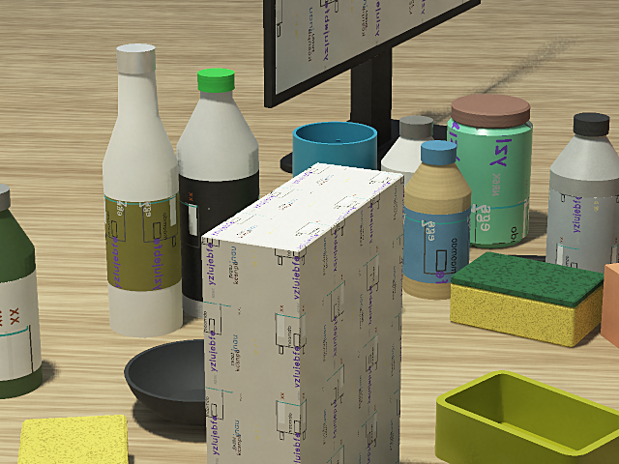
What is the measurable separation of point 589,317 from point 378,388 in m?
0.35

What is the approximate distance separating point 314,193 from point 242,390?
0.13 metres

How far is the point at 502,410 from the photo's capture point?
3.756 feet

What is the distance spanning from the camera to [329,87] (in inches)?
81.86

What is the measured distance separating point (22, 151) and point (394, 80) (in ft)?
1.77

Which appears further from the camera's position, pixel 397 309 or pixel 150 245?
pixel 150 245

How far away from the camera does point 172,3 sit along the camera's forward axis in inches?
102.58

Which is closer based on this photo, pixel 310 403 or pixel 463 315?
pixel 310 403

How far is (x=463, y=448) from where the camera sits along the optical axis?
1.08 metres

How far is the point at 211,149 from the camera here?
129.2cm

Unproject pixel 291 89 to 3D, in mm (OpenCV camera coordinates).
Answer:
(-17, -136, 1546)

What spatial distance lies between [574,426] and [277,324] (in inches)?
12.10

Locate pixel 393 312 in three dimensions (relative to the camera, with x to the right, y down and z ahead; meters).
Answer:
(0.052, 0.050, 1.007)

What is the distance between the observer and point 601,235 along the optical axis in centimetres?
136.3

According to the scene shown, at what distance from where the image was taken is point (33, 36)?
237.4 centimetres

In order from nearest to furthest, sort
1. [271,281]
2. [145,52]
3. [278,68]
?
[271,281] < [145,52] < [278,68]

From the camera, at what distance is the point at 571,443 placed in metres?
1.11
